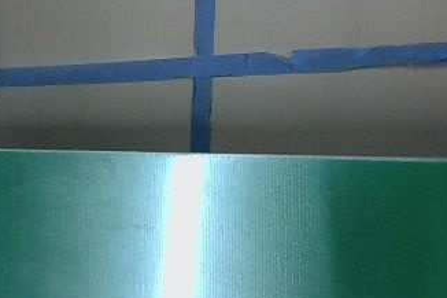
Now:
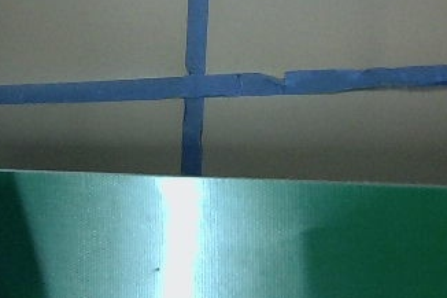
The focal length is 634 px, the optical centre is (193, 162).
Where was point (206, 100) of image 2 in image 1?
[215, 80]
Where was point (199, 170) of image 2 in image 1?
[208, 149]
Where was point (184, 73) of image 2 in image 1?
[193, 54]
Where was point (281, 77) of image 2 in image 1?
[289, 56]
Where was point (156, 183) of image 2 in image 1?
[170, 160]
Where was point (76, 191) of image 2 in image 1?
[90, 169]
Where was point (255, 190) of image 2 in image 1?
[267, 164]
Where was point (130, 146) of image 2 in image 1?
[140, 126]
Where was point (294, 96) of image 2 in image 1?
[301, 75]
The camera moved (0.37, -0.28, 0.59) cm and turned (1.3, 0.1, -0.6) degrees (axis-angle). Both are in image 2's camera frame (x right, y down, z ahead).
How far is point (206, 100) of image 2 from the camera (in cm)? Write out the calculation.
Same point in image 1: (215, 80)
Lens distortion: small
With the camera's turn undone = (215, 80) rotated by (-1.3, -0.1, 0.6) degrees = (215, 95)
Parallax in x = 215 - 206 = 9 px, too small to triangulate
Estimated depth: about 28.1 cm
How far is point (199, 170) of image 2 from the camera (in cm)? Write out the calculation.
Same point in image 1: (208, 149)
Lens distortion: small
With the camera's turn undone = (208, 149) rotated by (-1.3, -0.1, 0.6) degrees = (207, 164)
Parallax in x = 207 - 199 = 8 px, too small to triangulate
Estimated depth: about 28.2 cm
